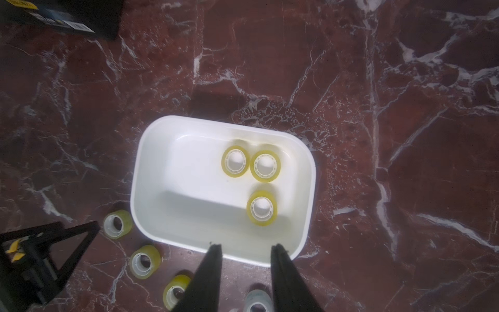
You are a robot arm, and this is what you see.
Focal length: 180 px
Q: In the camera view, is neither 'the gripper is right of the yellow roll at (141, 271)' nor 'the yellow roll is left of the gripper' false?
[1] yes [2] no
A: [1]
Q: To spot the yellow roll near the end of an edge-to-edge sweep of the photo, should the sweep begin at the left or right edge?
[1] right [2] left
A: [1]
